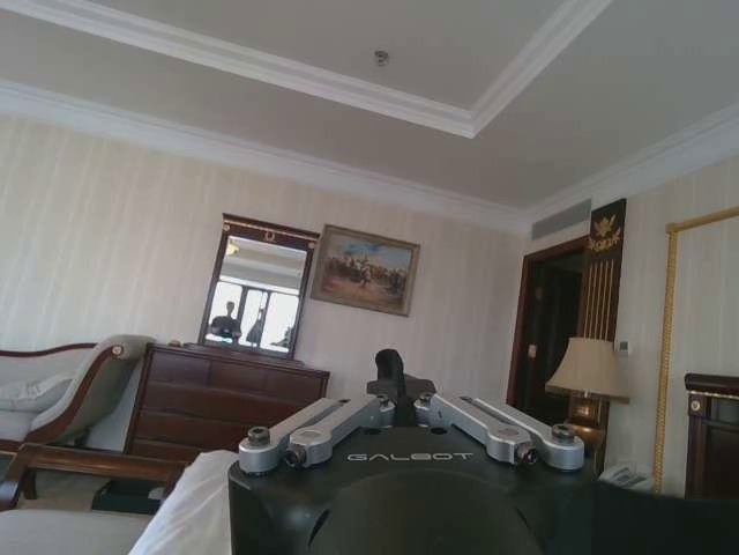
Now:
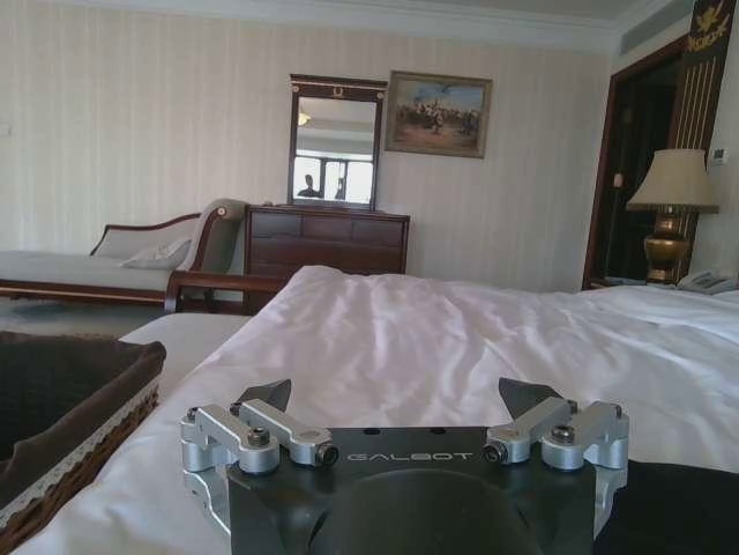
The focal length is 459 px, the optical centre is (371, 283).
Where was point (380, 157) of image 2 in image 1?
[305, 304]
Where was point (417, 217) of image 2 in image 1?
[337, 370]
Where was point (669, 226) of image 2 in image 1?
[585, 412]
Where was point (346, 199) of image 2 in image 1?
[264, 339]
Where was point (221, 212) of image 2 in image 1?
[116, 351]
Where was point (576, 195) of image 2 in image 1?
[494, 362]
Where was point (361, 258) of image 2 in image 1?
[272, 414]
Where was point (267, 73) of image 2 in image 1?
[199, 208]
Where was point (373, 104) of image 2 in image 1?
[304, 252]
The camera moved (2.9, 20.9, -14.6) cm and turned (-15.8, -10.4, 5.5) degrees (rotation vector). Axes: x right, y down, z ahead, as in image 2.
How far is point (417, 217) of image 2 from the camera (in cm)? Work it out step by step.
Same point in image 1: (337, 370)
Lens distortion: small
With the camera's turn undone = (337, 370) rotated by (15.8, 10.4, -5.5) degrees = (423, 241)
Shift in y = 241 − 217 = 24 px
Pixels from centre = 241 − 283 = -42 px
Depth = (focal length × move down − pixels from centre × move ahead) ÷ shift = (459 × 20.9 − (-42) × (-14.6)) ÷ 24 = (9593.1 − 613.2) ÷ 24 = 8979.9 ÷ 24 = 374.2 cm
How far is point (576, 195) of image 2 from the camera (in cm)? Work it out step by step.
Same point in image 1: (494, 362)
Lens distortion: small
With the camera's turn undone = (494, 362) rotated by (15.8, 10.4, -5.5) degrees = (590, 218)
Shift in y = 218 − 195 = 23 px
Pixels from centre = 218 − 283 = -65 px
Depth = (focal length × move down − pixels from centre × move ahead) ÷ shift = (459 × 20.9 − (-65) × (-14.6)) ÷ 23 = (9593.1 − 949) ÷ 23 = 8644.1 ÷ 23 = 375.8 cm
